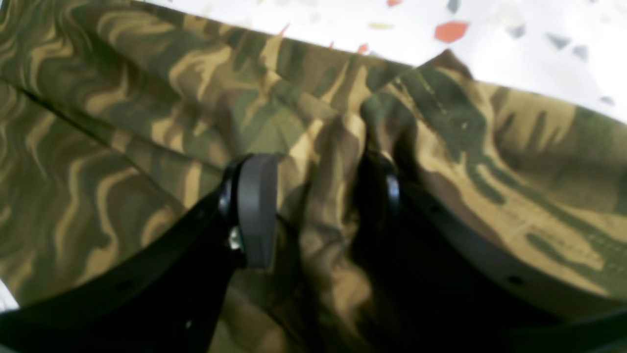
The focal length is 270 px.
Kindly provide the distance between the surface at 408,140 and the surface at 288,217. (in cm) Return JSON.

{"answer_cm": 5.6}

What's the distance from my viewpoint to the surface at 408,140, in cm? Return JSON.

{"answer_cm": 10.5}

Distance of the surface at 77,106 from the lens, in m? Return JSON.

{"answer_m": 0.145}

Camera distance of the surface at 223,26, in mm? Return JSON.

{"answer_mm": 157}

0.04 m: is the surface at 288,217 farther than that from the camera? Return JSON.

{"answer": true}

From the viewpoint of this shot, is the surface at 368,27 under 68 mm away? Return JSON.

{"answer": false}

